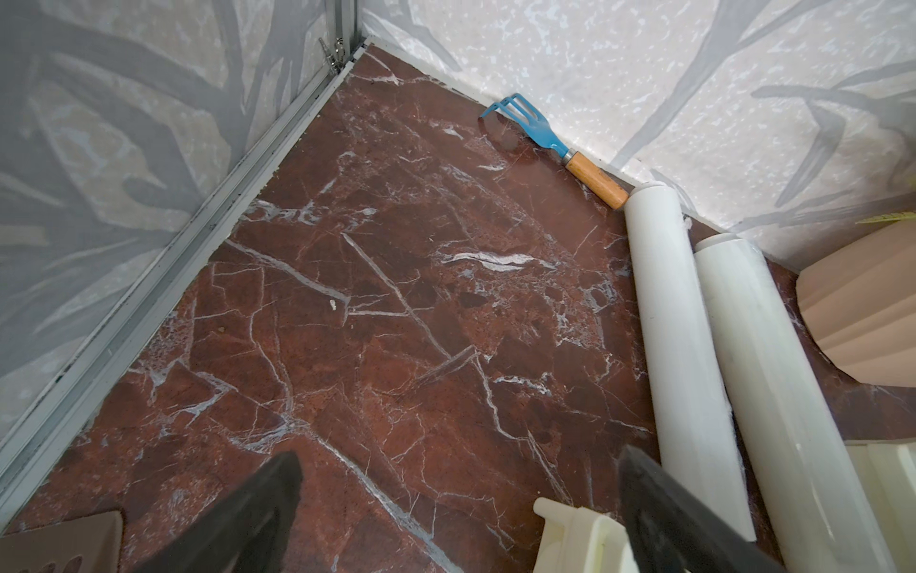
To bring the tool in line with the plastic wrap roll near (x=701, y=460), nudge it right.
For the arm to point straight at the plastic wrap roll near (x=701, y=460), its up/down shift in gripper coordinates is 14.8 cm down.
